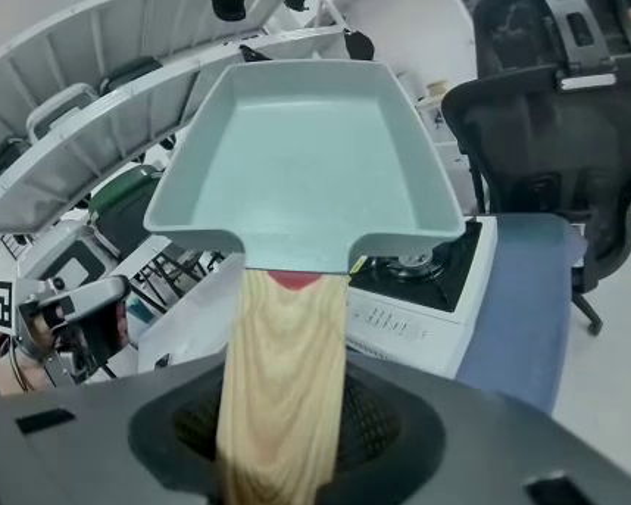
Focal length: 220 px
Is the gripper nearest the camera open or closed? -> Closed around an object
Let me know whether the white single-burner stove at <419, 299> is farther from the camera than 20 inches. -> no
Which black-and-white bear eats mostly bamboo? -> The giant panda
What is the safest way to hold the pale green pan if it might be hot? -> Hold it by its wooden handle and keep clear of the pan itself.
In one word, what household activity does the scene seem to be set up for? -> Cooking
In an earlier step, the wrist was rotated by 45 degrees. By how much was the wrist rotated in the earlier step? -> The wrist was rotated by 45 degrees.
